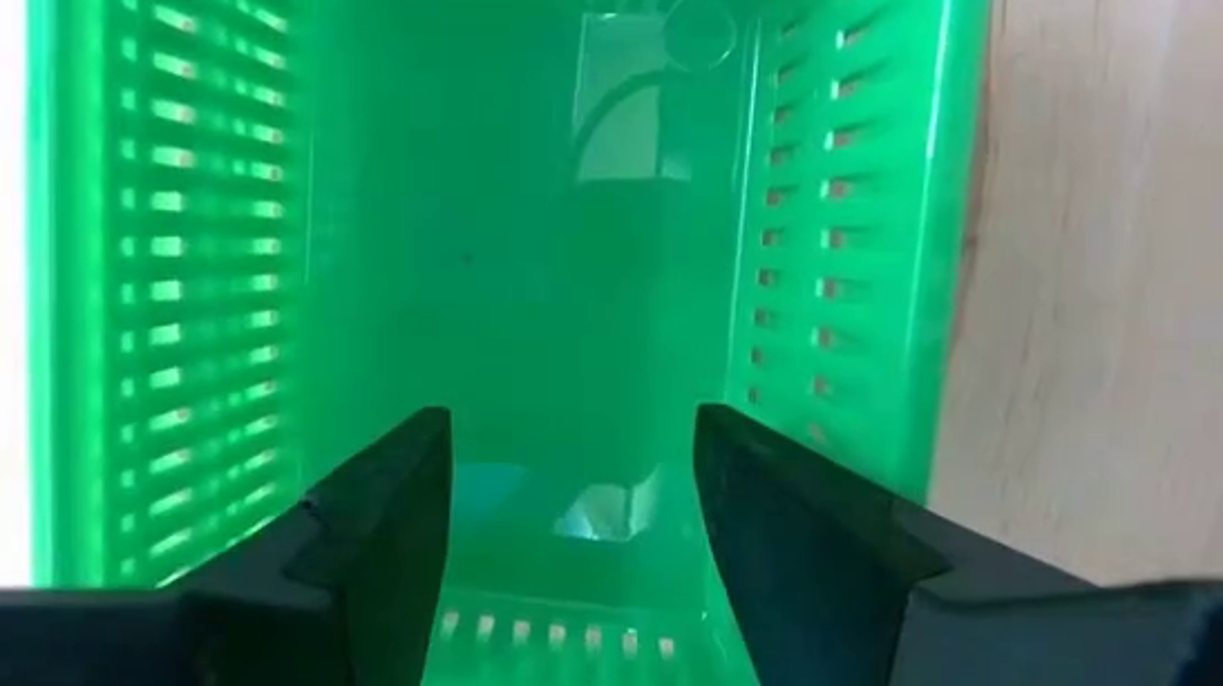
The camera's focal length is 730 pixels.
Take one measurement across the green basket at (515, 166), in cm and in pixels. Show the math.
Physical size ≈ 12.3 cm
Edge pixels: (36, 303), (951, 303)
Size in the image = 951 − 36 = 915 px
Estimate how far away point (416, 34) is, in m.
0.155
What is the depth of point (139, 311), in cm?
11.7
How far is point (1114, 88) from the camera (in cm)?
13.9
